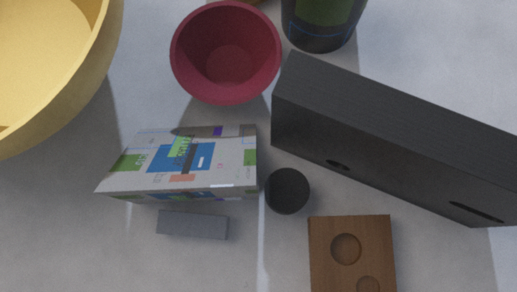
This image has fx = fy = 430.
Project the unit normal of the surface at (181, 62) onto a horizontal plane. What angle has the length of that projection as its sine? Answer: Roughly 57 degrees
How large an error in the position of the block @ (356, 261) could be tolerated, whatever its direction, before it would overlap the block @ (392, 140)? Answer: Roughly 1.9 centimeters
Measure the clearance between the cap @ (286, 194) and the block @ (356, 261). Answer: Roughly 0.9 centimeters
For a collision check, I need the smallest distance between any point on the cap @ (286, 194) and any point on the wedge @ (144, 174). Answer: Roughly 0.5 centimeters
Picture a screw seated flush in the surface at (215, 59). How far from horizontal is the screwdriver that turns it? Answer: Roughly 90 degrees
